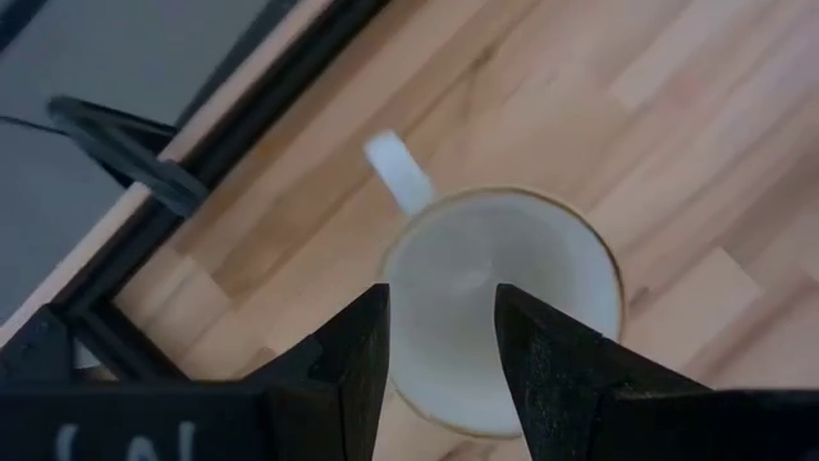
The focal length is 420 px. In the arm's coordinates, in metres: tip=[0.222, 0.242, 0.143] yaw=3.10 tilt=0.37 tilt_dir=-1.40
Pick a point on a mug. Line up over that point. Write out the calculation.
Mug: pixel (488, 236)
Spot straight below the gripper: (449, 268)
Gap right in the image ≈ 0.013 m
Gap up in the image ≈ 0.019 m
Image right, in the arm's axes = (cos(yaw), sin(yaw)) = (cos(3.10), sin(3.10)) = (-0.999, 0.042)
Image up, in the arm's axes = (-sin(yaw), cos(yaw)) = (-0.042, -0.999)
Move = gap right · image right + gap up · image up = 0.013 · (-0.999, 0.042) + 0.019 · (-0.042, -0.999) = (-0.014, -0.018) m
Target = tip + move = (0.222, 0.242) + (-0.014, -0.018) = (0.208, 0.224) m
Length of the move = √((-0.014)² + (-0.018)²) = 0.023 m
Lined up before the move (within 0.02 m)? 0.023 ≥ 0.02, so no
